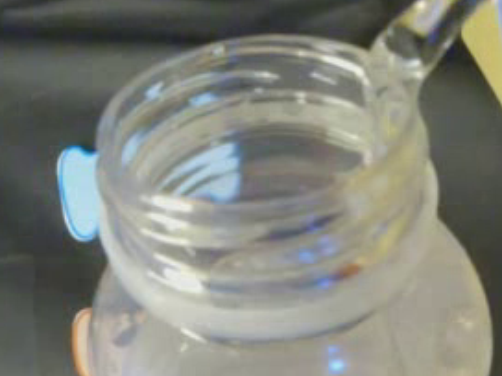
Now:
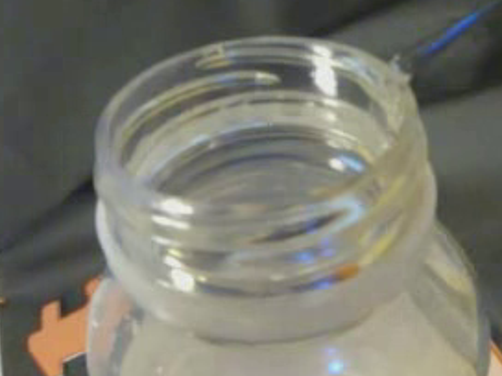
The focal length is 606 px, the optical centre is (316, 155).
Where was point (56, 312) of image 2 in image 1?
out of view
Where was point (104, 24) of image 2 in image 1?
out of view
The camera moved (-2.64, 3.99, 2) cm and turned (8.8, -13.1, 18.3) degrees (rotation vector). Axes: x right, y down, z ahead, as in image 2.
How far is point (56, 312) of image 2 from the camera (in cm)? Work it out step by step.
In image 1: out of view, so can't triangulate
Estimated depth ~ 123.3 cm
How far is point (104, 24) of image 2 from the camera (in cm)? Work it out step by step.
In image 1: out of view, so can't triangulate
Estimated depth ~ 103.0 cm
